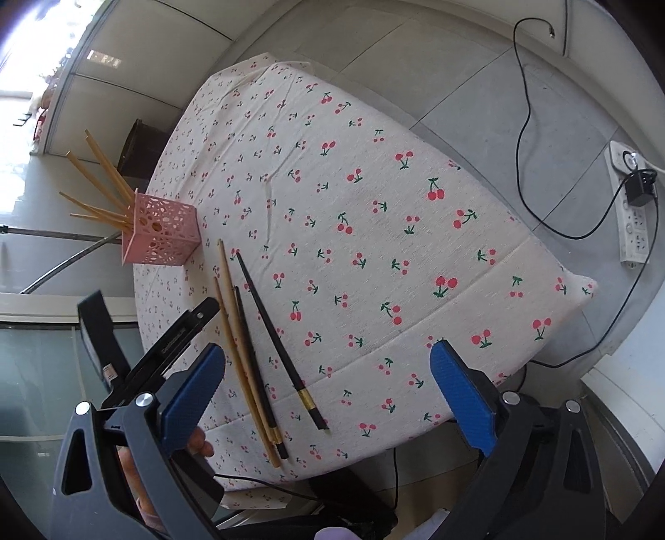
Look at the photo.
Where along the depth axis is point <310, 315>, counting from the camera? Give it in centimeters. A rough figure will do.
About 22 cm
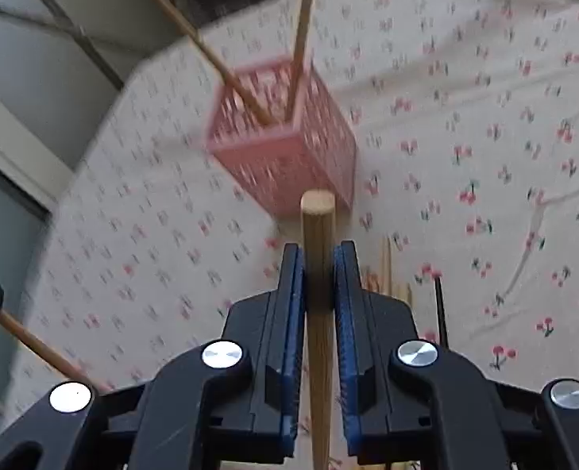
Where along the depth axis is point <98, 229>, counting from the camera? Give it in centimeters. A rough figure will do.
About 50 cm
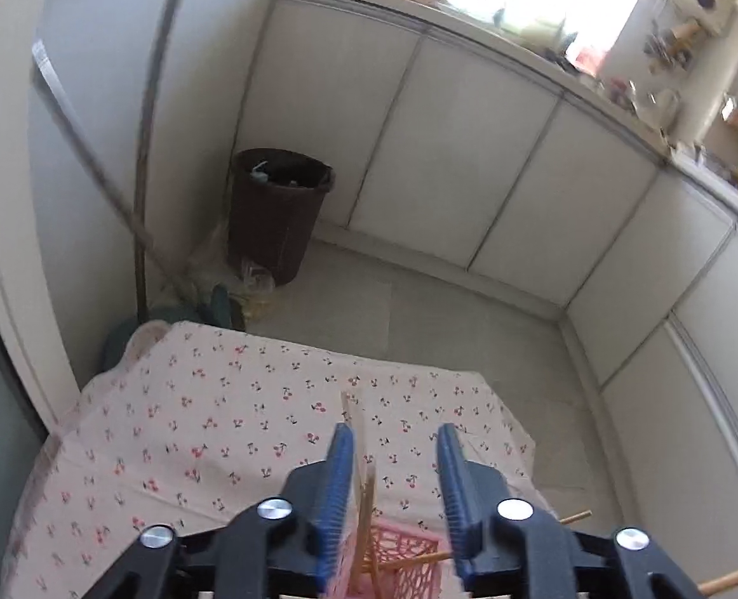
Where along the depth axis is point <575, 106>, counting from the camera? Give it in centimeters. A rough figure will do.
About 88 cm
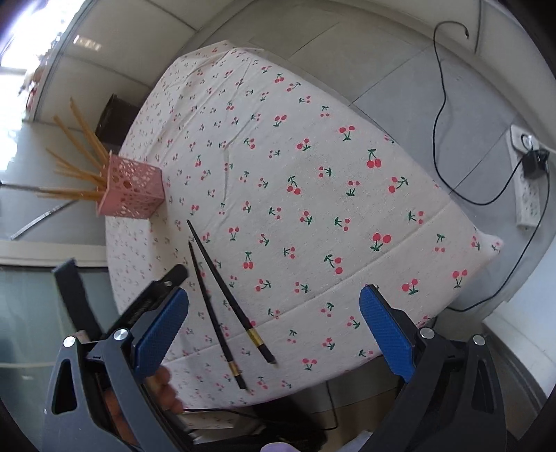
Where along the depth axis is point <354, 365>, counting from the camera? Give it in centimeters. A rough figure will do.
About 15 cm
